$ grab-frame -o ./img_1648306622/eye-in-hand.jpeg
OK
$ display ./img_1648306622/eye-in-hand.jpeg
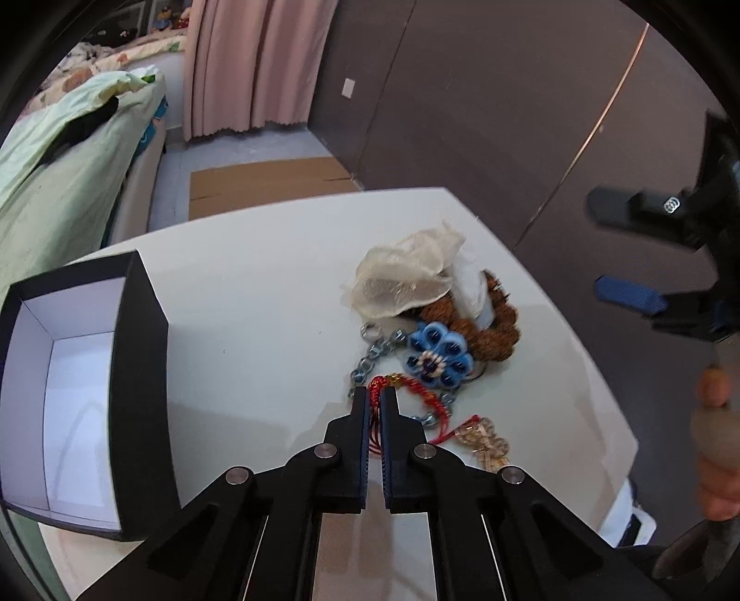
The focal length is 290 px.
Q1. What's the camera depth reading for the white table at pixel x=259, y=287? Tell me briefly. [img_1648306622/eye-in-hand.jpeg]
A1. 17.1 cm, roughly.

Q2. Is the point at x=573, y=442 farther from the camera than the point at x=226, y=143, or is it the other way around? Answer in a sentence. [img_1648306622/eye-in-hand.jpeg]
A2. My answer is the point at x=226, y=143.

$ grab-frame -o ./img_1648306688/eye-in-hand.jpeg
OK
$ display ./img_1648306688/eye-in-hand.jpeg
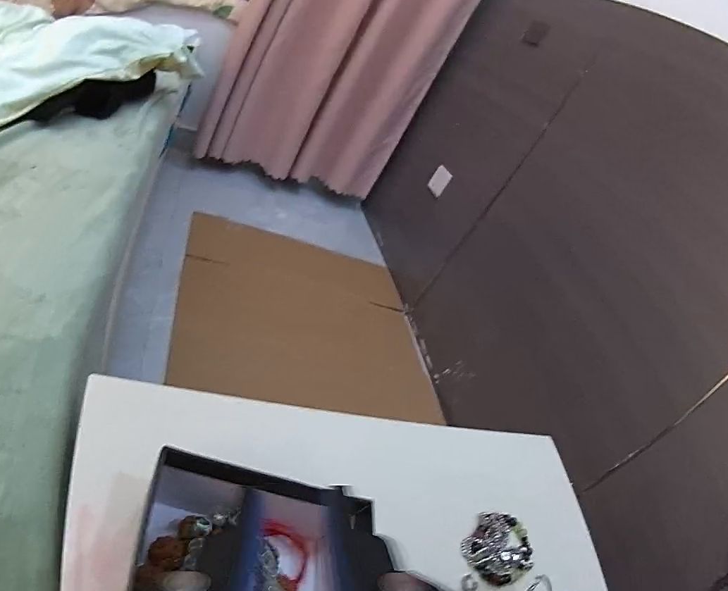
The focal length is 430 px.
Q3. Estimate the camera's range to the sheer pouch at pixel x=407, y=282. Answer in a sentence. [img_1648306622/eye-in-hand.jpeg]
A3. That's 15.8 cm.

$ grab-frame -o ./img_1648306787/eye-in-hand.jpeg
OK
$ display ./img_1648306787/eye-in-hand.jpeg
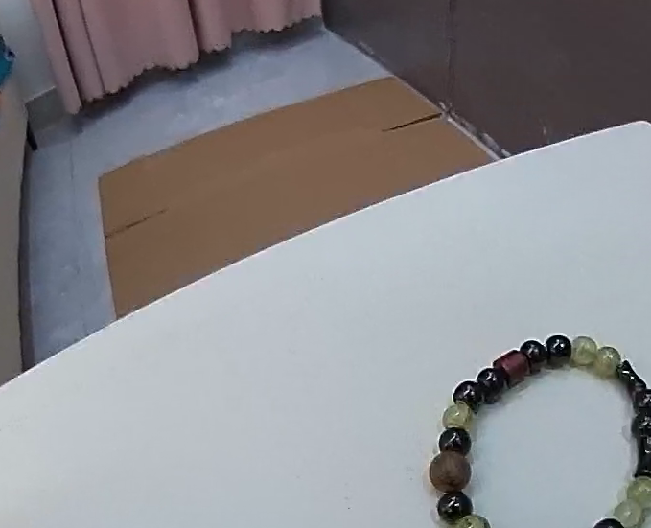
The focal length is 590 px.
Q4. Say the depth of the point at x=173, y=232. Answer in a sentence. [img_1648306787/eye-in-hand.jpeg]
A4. I'd estimate 99.7 cm.

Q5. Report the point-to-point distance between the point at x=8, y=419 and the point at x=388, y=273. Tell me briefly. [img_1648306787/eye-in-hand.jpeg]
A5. Around 13.4 cm.

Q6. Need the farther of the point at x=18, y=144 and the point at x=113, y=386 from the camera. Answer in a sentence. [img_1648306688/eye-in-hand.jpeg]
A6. The point at x=18, y=144 is the farther one.

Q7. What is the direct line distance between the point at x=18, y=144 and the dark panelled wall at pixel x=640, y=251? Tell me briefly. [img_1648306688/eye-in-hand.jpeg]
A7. About 100.4 cm, straight-line.

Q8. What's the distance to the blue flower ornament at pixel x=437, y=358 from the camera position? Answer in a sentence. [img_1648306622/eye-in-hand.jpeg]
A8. It's 14.9 cm away.

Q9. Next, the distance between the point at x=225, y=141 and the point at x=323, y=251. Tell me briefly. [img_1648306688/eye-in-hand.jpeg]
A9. ~54.9 cm

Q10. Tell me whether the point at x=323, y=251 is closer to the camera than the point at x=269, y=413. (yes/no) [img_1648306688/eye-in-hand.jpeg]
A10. no

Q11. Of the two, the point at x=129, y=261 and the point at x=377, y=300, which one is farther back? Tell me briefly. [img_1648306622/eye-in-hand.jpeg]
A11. Farther: the point at x=377, y=300

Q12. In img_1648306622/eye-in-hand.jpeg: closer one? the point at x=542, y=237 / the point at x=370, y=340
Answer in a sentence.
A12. I'd say the point at x=370, y=340.

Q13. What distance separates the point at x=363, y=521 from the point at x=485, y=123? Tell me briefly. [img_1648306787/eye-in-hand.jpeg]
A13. Straight line: 99.7 cm.

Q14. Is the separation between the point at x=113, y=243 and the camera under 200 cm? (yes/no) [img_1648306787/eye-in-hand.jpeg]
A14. yes

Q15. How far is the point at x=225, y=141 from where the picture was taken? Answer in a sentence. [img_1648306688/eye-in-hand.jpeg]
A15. I'd estimate 144.5 cm.

